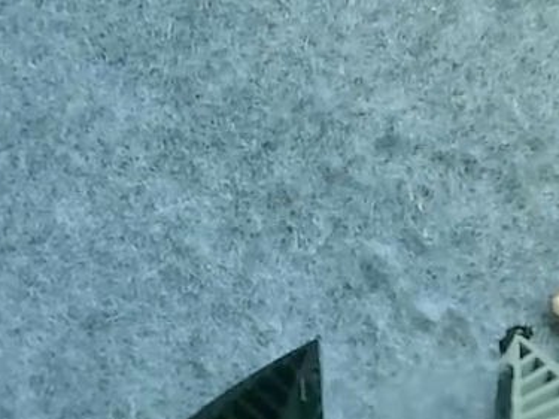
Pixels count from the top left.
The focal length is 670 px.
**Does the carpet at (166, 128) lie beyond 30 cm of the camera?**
Nope.

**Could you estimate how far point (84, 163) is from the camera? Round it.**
17 cm.

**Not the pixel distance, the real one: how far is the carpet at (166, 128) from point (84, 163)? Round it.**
2 cm.

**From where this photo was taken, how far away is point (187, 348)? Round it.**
16 cm.

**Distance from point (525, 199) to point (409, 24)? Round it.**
5 cm.

